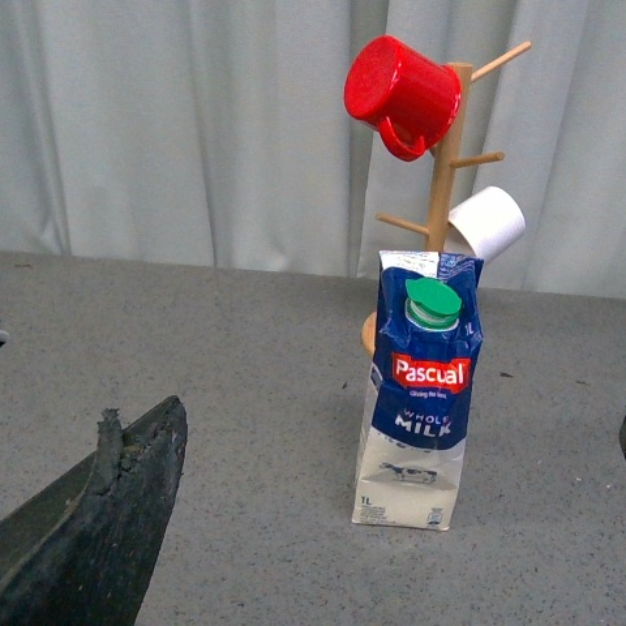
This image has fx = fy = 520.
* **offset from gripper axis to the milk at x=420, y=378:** 2.9 cm right; 11.0 cm down
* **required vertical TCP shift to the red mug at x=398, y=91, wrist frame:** 2.1 cm up
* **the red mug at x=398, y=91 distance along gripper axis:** 34.9 cm
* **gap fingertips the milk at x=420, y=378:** 19.8 cm
